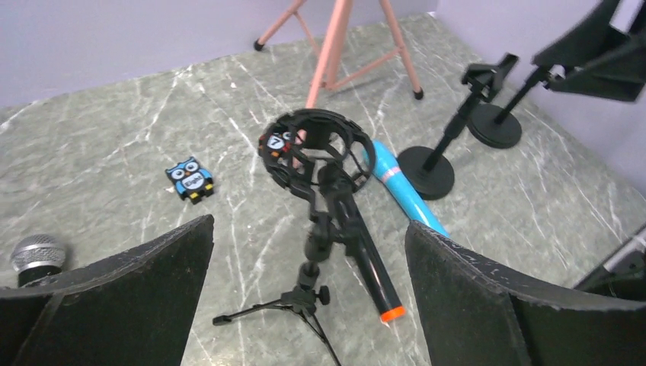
Query: So how far is the point at (x=238, y=112) from the point at (x=596, y=110) in cm? Digits only.
Result: 72.3
Query: Estimate the distance between the camera and the point at (x=596, y=110). Answer in cm. Digits only.
Result: 67.1
Query: For the log: distance between the point at (x=358, y=133) and the point at (x=84, y=93) in cm? Digits only.
Result: 55.3
Query: How far is the point at (x=190, y=38) from me, looking through this camera in cm? Digits only.
Result: 62.7
Query: What's the camera's distance to the point at (x=246, y=15) in cm? Digits only.
Result: 65.4
Query: Determine whether the point at (x=84, y=93) or the point at (x=358, y=133) is closer to the camera.
Result: point at (x=358, y=133)
Query: How far into the scene is the point at (x=402, y=301), counting from the camera in cm? Digits only.
Result: 46.0
Query: What depth does the camera see the point at (x=238, y=112) at in cm? Digits only.
Result: 60.9
